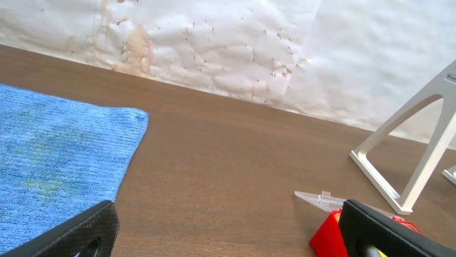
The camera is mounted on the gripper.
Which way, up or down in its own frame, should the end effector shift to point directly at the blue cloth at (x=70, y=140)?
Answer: down
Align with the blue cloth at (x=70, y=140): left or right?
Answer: left
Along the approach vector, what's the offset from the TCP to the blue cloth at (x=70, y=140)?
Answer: about 19.9 cm
